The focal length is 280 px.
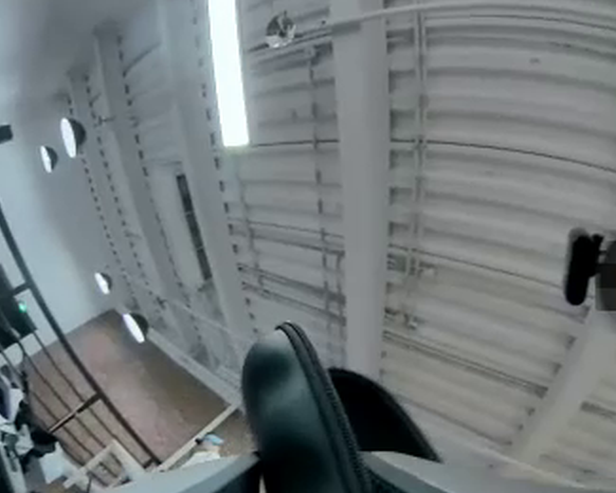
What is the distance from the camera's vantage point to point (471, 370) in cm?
199.9

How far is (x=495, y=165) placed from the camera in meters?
1.519

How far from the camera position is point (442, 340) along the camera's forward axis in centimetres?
210.4

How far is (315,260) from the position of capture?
2662mm

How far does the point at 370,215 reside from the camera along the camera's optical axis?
1.860 m

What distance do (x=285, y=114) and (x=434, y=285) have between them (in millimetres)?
1774

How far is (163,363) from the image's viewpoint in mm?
4777

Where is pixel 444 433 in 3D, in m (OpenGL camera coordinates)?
(1.385, -1.814, -2.283)

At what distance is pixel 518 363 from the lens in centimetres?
172.8

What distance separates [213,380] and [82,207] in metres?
4.723

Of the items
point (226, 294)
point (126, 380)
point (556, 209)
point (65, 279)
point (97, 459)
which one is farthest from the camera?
point (65, 279)

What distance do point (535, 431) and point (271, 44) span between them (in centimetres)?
309.3

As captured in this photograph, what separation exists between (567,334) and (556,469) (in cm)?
155.2

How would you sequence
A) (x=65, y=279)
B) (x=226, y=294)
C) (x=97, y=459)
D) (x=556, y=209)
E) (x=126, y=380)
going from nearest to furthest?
(x=556, y=209), (x=97, y=459), (x=226, y=294), (x=126, y=380), (x=65, y=279)

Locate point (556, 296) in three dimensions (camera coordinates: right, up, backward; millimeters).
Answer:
(1585, -255, -1463)

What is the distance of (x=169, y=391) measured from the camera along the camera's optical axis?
4164mm

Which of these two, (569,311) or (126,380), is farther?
(126,380)

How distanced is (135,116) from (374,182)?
12.465 ft

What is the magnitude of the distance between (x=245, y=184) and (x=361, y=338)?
1.862m

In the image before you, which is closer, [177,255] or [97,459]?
[97,459]

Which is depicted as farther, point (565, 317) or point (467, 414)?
point (467, 414)

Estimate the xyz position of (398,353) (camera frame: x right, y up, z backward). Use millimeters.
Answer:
(847, -969, -2425)

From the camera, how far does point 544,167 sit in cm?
134.3
